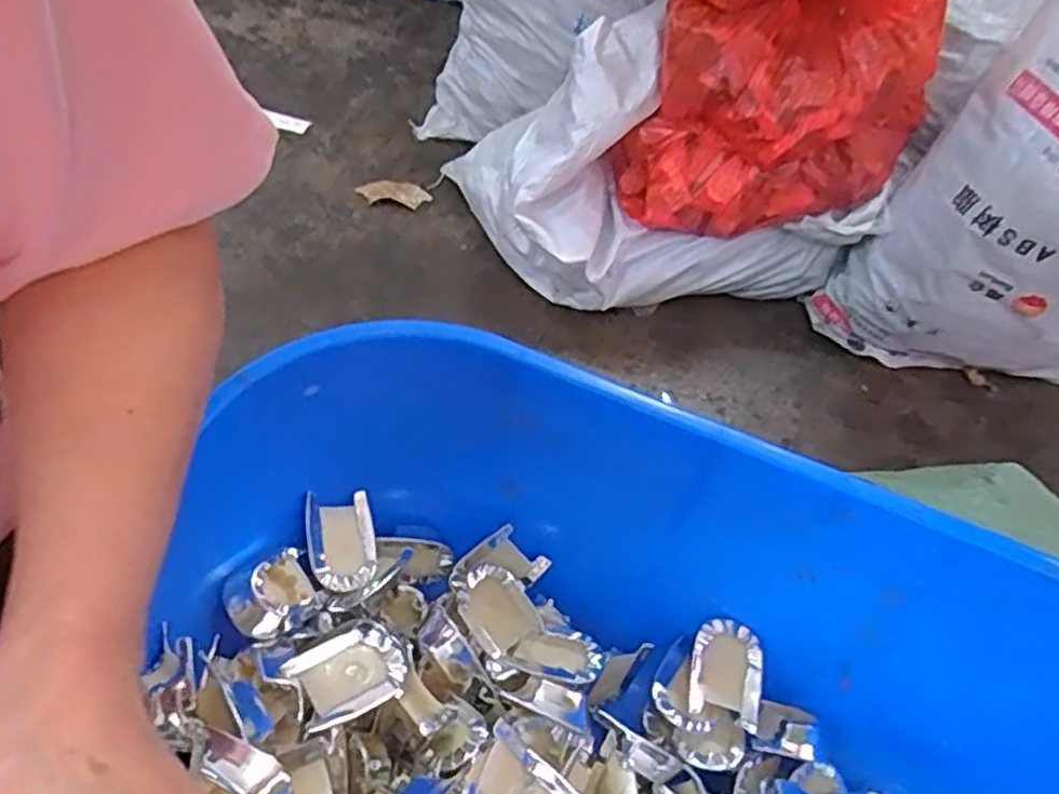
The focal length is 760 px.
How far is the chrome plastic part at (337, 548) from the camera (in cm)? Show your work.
Edge pixels: (356, 492), (355, 591)
Actual size ≈ 5.5 cm
Size in the image = √((356 - 355)² + (591 - 492)²) = 99 px
Depth = focal length × actual size / size in the image = 760 × 5.5 / 99 = 42.2 cm
